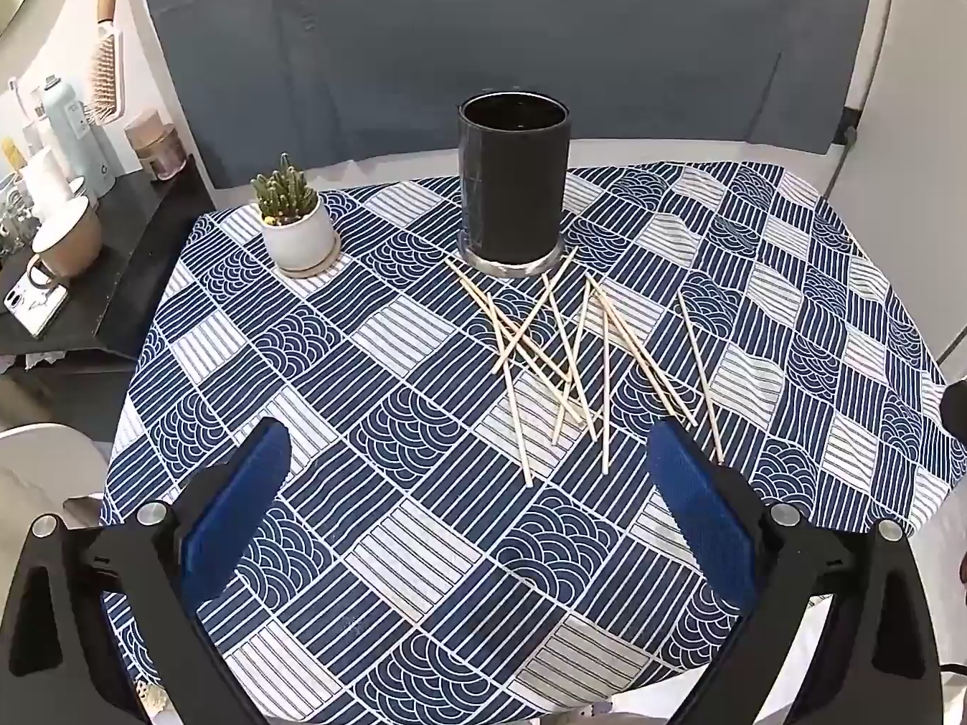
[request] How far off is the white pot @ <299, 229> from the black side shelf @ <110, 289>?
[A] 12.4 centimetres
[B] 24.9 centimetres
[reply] [B]
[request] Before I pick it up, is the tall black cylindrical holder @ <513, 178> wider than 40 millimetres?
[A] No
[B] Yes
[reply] [B]
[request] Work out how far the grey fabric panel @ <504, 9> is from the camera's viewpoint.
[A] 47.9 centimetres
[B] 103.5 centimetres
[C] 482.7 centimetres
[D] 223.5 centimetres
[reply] [A]
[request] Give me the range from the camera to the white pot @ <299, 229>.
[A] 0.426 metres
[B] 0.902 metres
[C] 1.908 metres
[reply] [A]
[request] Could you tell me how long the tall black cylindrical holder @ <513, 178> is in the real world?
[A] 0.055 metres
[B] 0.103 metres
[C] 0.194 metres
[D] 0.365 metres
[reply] [C]
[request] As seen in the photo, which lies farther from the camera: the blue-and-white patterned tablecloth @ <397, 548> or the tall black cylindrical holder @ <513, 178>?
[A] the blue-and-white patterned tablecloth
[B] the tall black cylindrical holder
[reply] [B]
